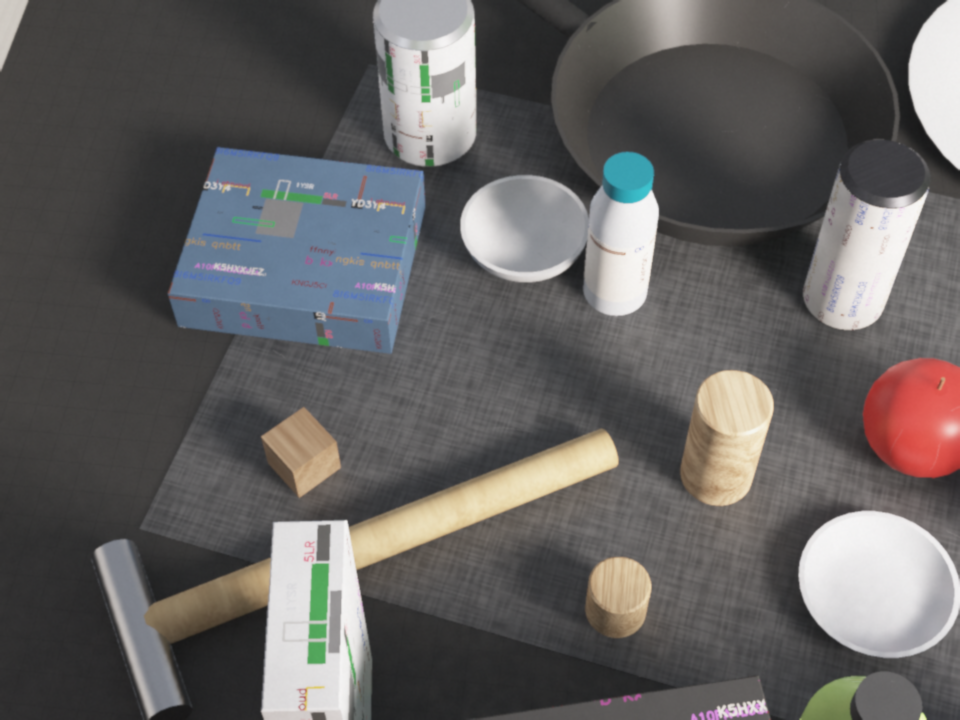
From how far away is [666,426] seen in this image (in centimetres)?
93.7

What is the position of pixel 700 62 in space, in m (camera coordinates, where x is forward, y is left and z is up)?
(1.104, -0.164, 0.221)

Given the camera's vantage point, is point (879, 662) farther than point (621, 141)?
No

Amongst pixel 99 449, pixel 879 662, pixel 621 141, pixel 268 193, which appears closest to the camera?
pixel 879 662

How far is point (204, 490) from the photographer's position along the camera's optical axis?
35.99 inches

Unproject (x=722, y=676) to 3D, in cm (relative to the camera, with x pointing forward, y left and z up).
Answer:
(84.5, -13.8, -18.0)

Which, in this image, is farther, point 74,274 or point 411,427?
point 74,274

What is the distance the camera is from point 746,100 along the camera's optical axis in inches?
42.64

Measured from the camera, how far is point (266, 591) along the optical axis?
854 mm

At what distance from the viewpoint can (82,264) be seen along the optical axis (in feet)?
3.321

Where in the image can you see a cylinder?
[725, 436]

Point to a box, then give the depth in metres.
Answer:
(315, 627), 0.677 metres

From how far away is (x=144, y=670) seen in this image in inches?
32.40

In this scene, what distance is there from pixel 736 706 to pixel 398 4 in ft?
1.708

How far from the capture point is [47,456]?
930 millimetres

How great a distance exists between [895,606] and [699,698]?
0.237 m

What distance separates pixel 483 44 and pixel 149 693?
554mm

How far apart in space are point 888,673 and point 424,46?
49.4 centimetres

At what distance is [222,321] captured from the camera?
967mm
